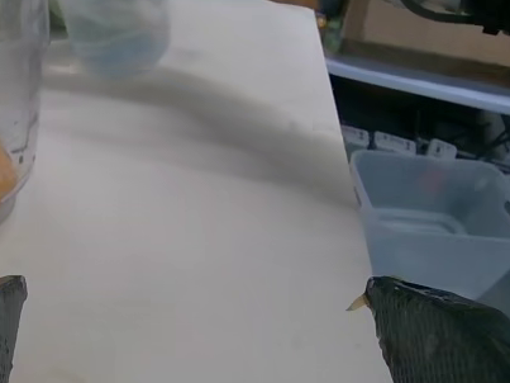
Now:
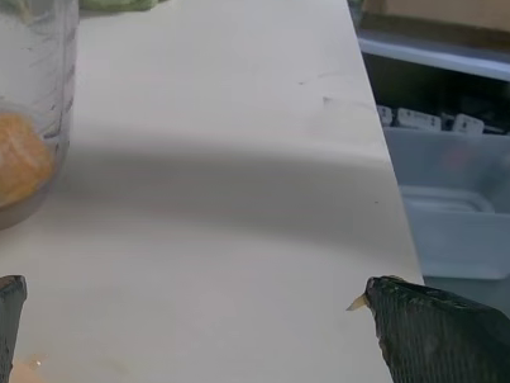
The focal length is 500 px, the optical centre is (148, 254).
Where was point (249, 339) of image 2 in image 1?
[205, 351]
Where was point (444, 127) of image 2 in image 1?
[419, 151]
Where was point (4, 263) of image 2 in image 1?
out of view
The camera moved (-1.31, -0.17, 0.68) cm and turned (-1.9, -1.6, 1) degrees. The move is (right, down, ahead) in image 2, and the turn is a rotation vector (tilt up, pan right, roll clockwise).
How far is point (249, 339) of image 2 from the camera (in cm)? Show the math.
Same point in image 1: (205, 351)
Lens distortion: small
With the camera's turn undone = (205, 351) rotated by (1.9, 1.6, -1) degrees = (220, 333)
Disparity in x = 220 - 249 = -29 px
Pixels from centre = 220 - 148 = 72 px
Depth = (focal length * move right - pixels from centre * move ahead) / disparity = (500 * (-1.31) - 72 * 0.68) / (-29) = (-655 - 48.96) / (-29) = -703.96 / (-29) = 24.3 cm
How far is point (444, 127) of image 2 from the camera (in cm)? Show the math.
Same point in image 1: (419, 151)
Lens distortion: too large to triangulate
Depth by eye ~ 120.9 cm
